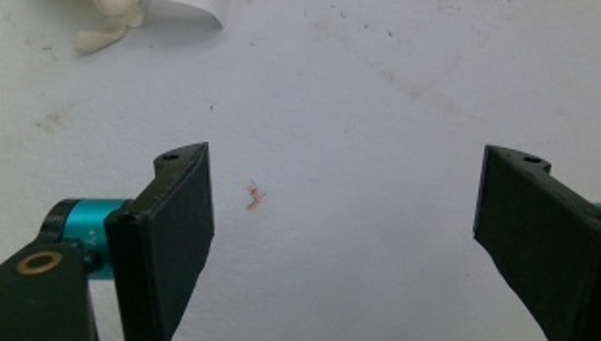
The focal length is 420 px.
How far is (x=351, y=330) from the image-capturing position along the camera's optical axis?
0.463 feet

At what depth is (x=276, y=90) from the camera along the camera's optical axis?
0.663 ft

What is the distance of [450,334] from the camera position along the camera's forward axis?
14.0cm

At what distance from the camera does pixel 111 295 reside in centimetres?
14.1

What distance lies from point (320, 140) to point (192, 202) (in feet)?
0.337

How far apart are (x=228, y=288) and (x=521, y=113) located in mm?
152

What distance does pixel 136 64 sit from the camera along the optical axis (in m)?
0.215

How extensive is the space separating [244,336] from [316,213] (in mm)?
52

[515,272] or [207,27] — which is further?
[207,27]

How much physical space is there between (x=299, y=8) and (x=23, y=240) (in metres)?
0.179

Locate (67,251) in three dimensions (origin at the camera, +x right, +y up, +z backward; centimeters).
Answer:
(-3.8, -1.3, -6.8)

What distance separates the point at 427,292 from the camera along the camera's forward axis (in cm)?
14.8

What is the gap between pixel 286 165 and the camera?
0.178 m

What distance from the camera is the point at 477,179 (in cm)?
17.3

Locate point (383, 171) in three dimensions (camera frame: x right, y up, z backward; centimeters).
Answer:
(3.5, 0.0, -17.6)

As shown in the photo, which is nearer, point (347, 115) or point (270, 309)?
point (270, 309)

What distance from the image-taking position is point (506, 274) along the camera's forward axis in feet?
0.298

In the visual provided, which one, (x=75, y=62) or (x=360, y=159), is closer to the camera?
(x=360, y=159)

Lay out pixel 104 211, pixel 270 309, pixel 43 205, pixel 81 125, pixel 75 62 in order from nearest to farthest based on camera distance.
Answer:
pixel 104 211 < pixel 270 309 < pixel 43 205 < pixel 81 125 < pixel 75 62

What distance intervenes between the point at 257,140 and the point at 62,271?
0.414ft

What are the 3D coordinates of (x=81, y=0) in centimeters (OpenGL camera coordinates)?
(-13.3, 10.3, -24.7)

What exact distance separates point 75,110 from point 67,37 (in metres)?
0.058

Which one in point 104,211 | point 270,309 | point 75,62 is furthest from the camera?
point 75,62
